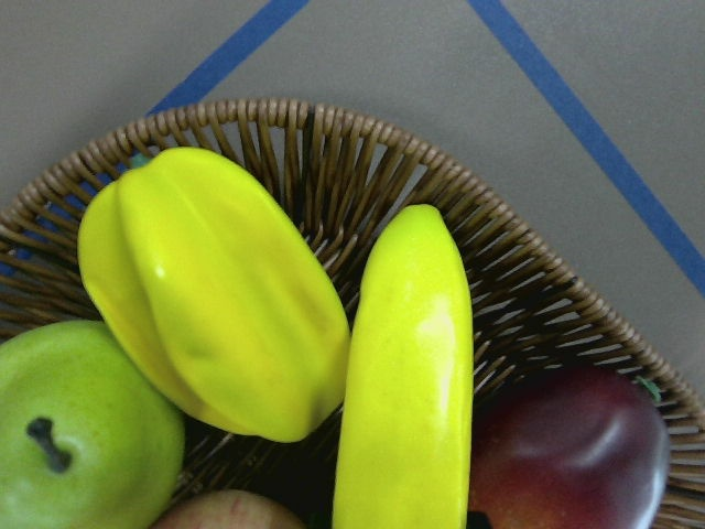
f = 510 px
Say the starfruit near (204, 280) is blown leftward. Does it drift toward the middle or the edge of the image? the edge
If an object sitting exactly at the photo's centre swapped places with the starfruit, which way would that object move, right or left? left
